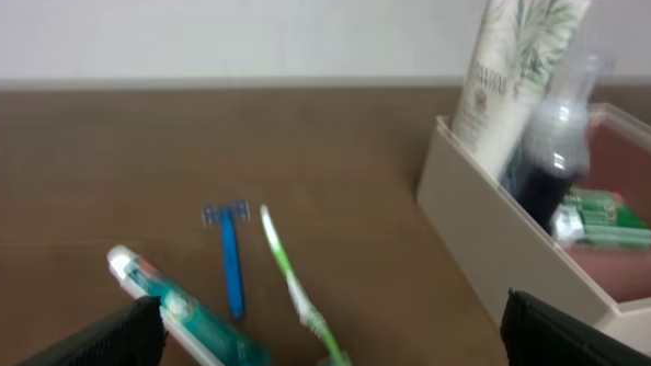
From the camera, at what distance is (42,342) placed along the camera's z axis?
0.234 m

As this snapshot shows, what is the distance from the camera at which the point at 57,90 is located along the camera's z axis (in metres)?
0.522

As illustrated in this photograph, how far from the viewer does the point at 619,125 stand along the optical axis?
0.333 metres

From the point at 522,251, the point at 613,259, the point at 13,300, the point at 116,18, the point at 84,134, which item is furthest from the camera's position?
the point at 116,18

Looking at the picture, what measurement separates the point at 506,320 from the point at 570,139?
0.725 ft

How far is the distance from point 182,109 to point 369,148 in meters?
0.265

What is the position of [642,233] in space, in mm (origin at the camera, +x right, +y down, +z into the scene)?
(278, 45, 307)

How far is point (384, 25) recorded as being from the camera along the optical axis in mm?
551

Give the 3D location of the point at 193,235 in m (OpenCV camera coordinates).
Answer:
(-0.117, 0.046, 0.314)

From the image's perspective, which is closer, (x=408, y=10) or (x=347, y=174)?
(x=347, y=174)

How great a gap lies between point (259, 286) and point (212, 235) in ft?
0.236

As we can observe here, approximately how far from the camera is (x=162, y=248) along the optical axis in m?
0.300

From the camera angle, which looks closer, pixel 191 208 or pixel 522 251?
pixel 522 251

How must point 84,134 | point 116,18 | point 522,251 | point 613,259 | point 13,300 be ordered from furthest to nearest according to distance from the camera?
point 116,18
point 84,134
point 613,259
point 13,300
point 522,251

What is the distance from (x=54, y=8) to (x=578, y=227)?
0.672 m

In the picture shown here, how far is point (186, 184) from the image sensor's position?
0.366 metres

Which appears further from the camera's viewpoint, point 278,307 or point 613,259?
point 613,259

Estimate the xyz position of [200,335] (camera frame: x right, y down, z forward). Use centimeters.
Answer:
(-8.1, 9.8, 22.7)

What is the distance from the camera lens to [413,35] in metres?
0.566

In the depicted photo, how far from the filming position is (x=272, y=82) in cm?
57.2

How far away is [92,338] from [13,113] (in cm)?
55.0

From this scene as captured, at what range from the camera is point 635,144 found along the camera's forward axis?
1.062 feet

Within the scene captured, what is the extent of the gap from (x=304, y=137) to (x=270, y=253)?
18.8 centimetres
